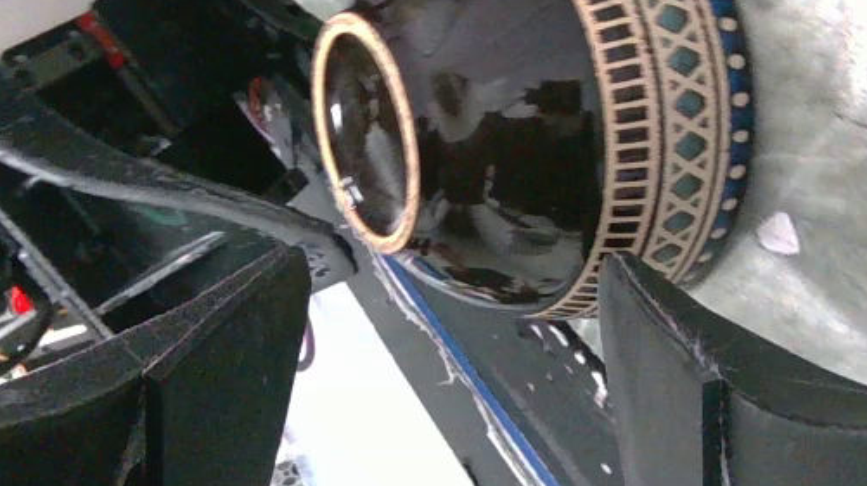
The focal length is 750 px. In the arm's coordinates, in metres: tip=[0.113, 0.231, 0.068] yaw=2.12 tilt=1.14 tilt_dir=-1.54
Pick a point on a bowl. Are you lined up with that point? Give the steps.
Bowl: pixel (549, 154)
Spot straight below the gripper: (465, 260)
Offset right in the image ≈ 0.013 m
Offset up in the image ≈ 0.025 m
Image right, in the arm's axes = (cos(yaw), sin(yaw)) = (cos(2.12), sin(2.12)) = (-0.522, 0.853)
Image up, in the arm's axes = (-sin(yaw), cos(yaw)) = (-0.853, -0.522)
Move = offset right * image right + offset up * image up = 0.013 * (-0.522, 0.853) + 0.025 * (-0.853, -0.522) = (-0.028, -0.002) m
New position = tip + move = (0.113, 0.231) + (-0.028, -0.002) = (0.085, 0.229) m
Length of the move = sqrt((-0.028)^2 + (-0.002)^2) = 0.028 m
Lined up (within 0.02 m)? 0.028 >= 0.02, so no
